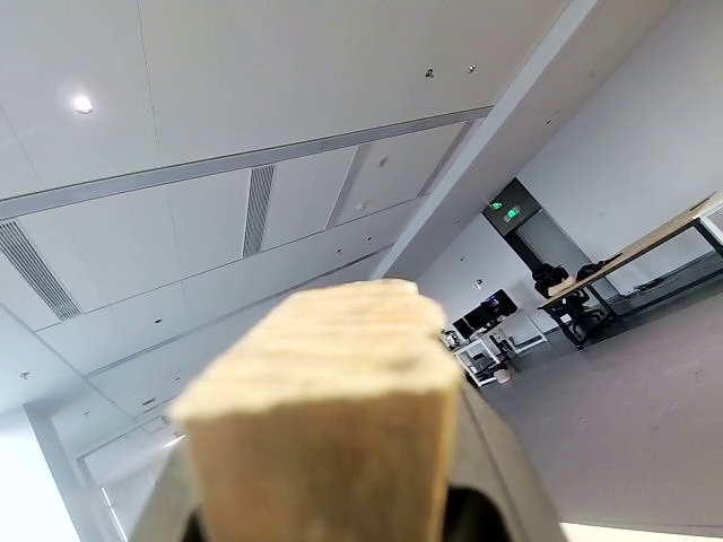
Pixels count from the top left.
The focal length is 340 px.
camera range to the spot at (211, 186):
70 inches.
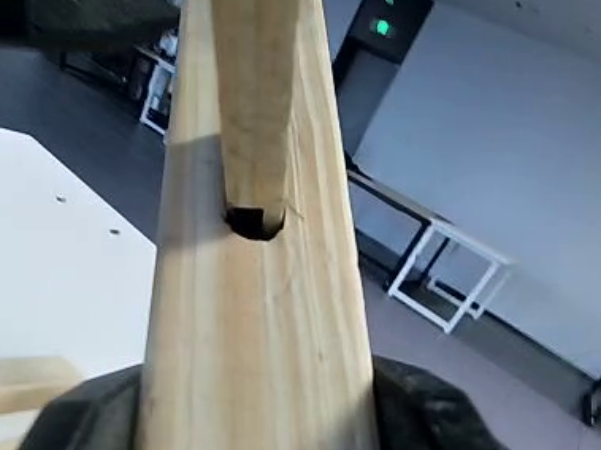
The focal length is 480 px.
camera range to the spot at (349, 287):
4 inches.
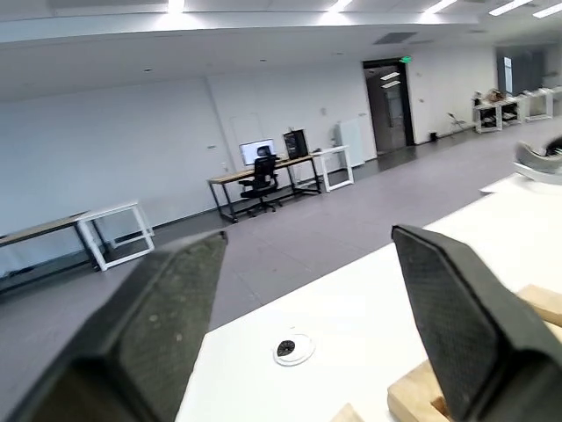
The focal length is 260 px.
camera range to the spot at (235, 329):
16 inches.
